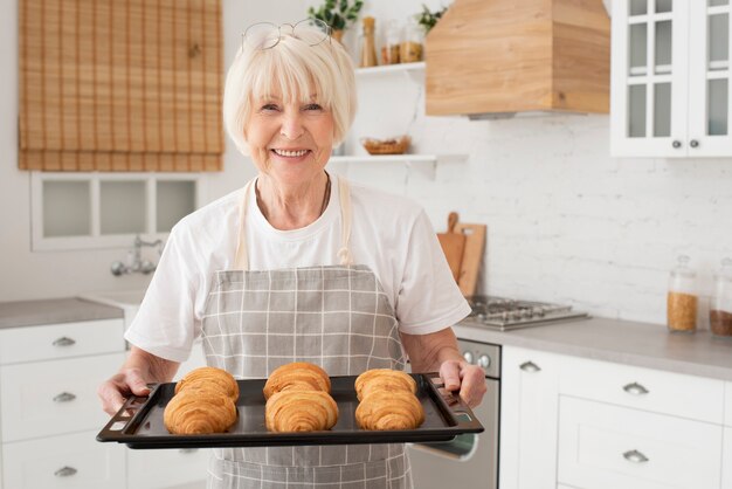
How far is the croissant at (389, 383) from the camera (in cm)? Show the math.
Endpoints: (354, 387), (414, 379)
Physical size ≈ 10.5 cm
Size in pixels = √((414 - 354)² + (387 - 379)²) = 61 px
Focal length ≈ 990 px
Depth = focal length × physical size / size in pixels = 990 × 10.5 / 61 = 170.4 cm
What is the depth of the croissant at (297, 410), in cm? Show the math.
Endpoints: (265, 410), (338, 410)
Physical size ≈ 11.8 cm
Size in pixels = 338 - 265 = 73 px
Depth = focal length × physical size / size in pixels = 990 × 11.8 / 73 = 160.0 cm
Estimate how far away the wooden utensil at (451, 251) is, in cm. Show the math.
Endpoints: (453, 211), (458, 282)
Physical size ≈ 31.3 cm
Size in pixels = √((458 - 453)² + (282 - 211)²) = 71 px
Depth = focal length × physical size / size in pixels = 990 × 31.3 / 71 = 436.4 cm
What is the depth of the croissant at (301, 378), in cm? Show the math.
Endpoints: (264, 386), (330, 379)
Physical size ≈ 11.9 cm
Size in pixels = √((330 - 264)² + (386 - 379)²) = 66 px
Depth = focal length × physical size / size in pixels = 990 × 11.9 / 66 = 178.5 cm
